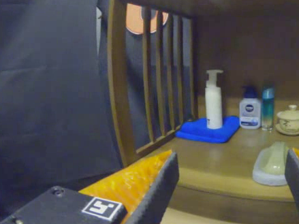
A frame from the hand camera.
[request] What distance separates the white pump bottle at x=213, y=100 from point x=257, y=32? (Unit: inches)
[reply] roughly 9.9 inches
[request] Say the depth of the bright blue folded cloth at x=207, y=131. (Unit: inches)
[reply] roughly 21.6 inches
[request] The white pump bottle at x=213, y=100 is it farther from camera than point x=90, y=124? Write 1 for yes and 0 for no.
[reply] 0
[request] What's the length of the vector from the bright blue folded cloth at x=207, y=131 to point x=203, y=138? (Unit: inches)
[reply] roughly 1.0 inches
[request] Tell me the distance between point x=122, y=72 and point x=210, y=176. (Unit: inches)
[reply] roughly 10.7 inches
